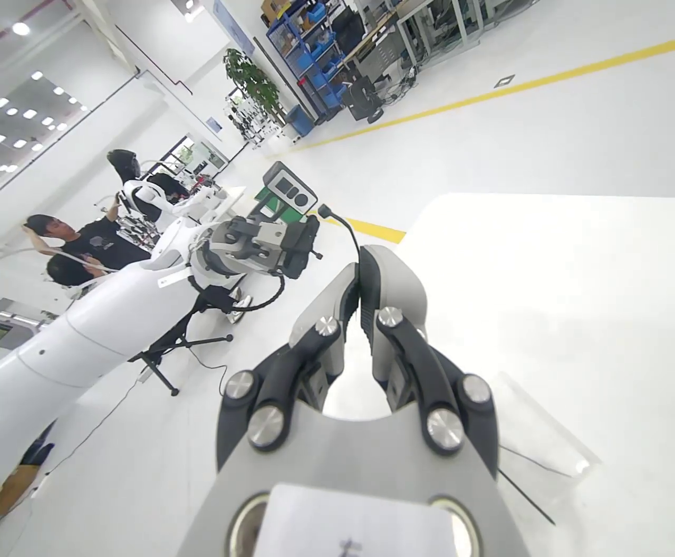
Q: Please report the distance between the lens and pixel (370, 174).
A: ~240.1 cm
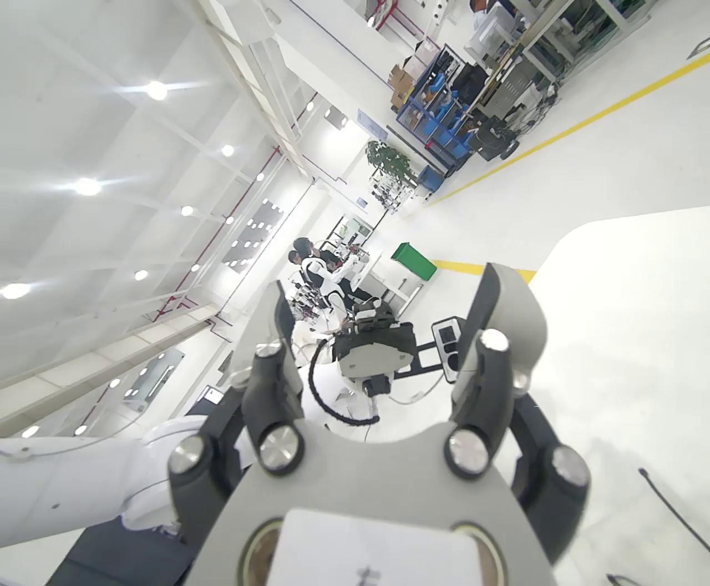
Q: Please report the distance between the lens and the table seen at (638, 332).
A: ~28.0 cm
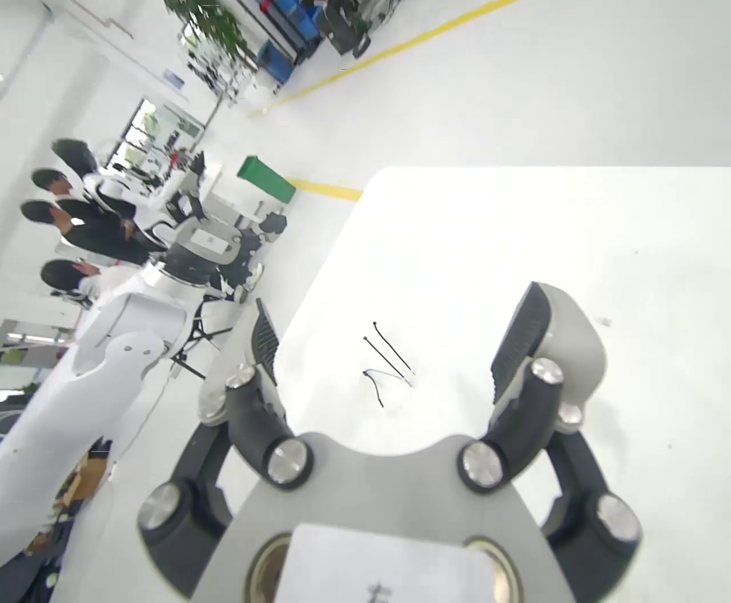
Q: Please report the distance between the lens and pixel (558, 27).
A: ~132.5 cm
